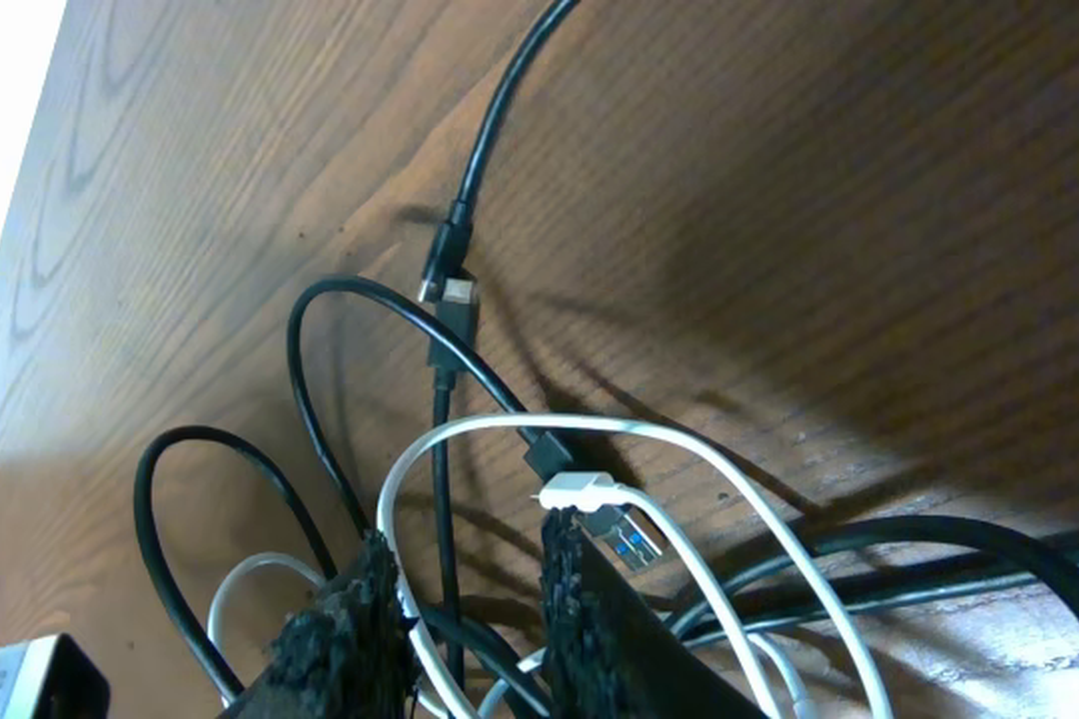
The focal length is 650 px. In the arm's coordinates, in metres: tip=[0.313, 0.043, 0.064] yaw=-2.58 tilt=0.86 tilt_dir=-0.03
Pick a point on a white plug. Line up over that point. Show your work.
White plug: at (584, 490)
Spot straight below the gripper: (661, 516)
Error right in the picture ≈ -0.021 m
Error up in the picture ≈ 0.003 m
Picture right, in the arm's axes = (cos(yaw), sin(yaw)) = (cos(-2.58), sin(-2.58)) = (-0.846, -0.533)
Picture up, in the arm's axes = (-sin(yaw), cos(yaw)) = (0.533, -0.846)
Move = error right · picture right + error up · picture up = -0.021 · (-0.846, -0.533) + 0.003 · (0.533, -0.846) = (0.019, 0.009) m
New position = tip + move = (0.313, 0.043) + (0.019, 0.009) = (0.332, 0.052) m
Distance to move = √(0.019² + 0.009²) = 0.021 m
Already lined up (within 0.02 m)? 0.021 ≥ 0.02, so no
